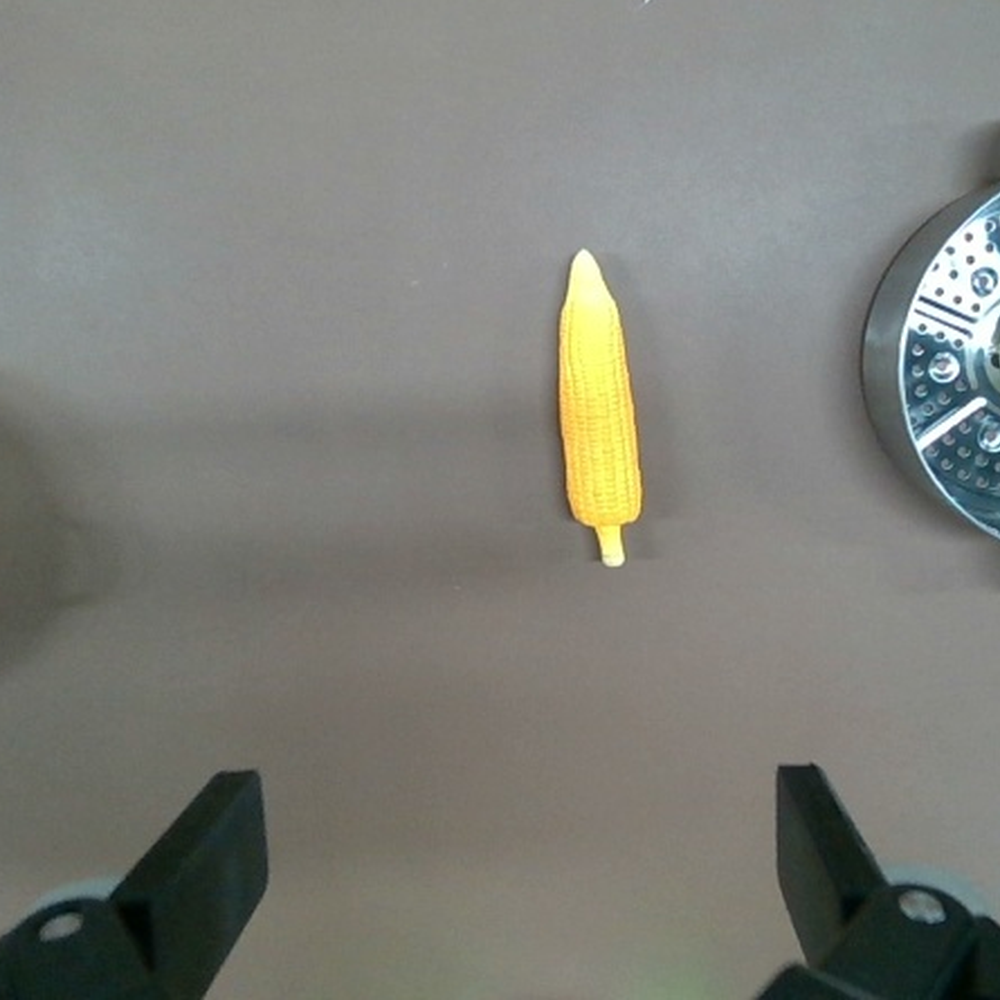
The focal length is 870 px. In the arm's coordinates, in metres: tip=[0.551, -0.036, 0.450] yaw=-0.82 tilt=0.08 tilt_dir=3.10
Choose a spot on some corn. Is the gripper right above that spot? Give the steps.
Corn: at (598, 405)
Where the gripper would land: (593, 449)
Offset right in the image ≈ 0.004 m
Offset up in the image ≈ 0.028 m
Image right, in the arm's axes = (cos(yaw), sin(yaw)) = (cos(-0.82), sin(-0.82)) = (0.682, -0.731)
Image up, in the arm's axes = (-sin(yaw), cos(yaw)) = (0.731, 0.682)
Move = offset right · image right + offset up · image up = 0.004 · (0.682, -0.731) + 0.028 · (0.731, 0.682) = (0.023, 0.016) m
New position = tip + move = (0.551, -0.036) + (0.023, 0.016) = (0.574, -0.020) m
Distance to move = √(0.023² + 0.016²) = 0.028 m
Lined up (within 0.02 m)? 0.028 ≥ 0.02, so no
